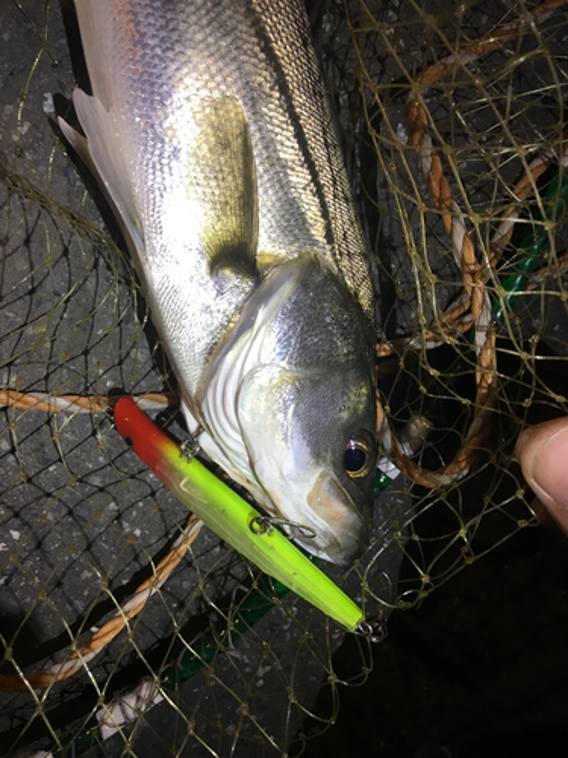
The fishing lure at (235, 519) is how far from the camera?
8.4 in
